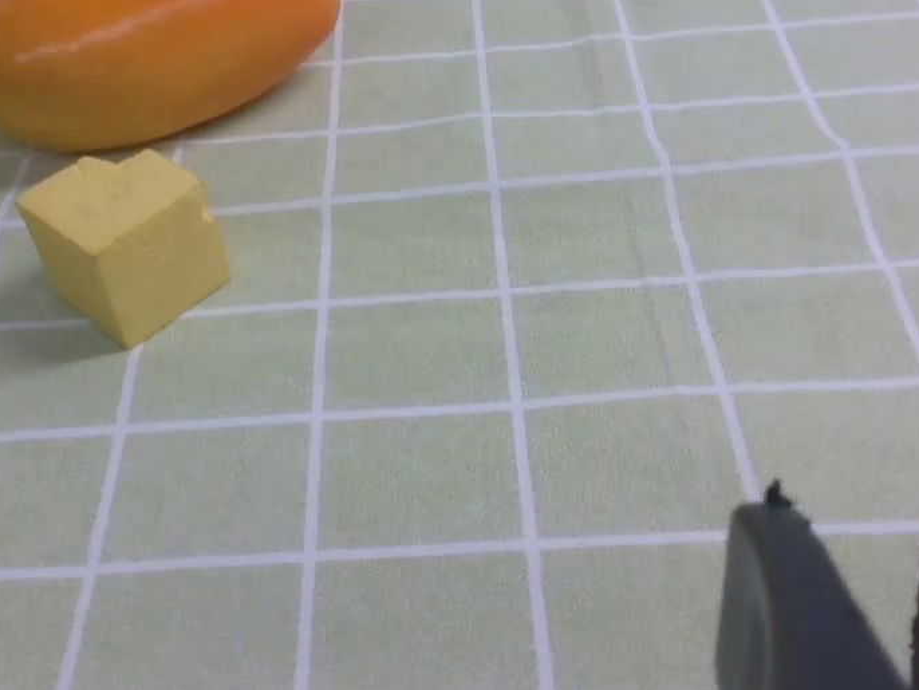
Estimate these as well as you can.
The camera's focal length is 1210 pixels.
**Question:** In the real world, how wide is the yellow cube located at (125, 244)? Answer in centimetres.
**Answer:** Maybe 4.9 centimetres.

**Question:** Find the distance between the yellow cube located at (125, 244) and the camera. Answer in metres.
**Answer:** The camera is 0.305 metres from the yellow cube located at (125, 244).

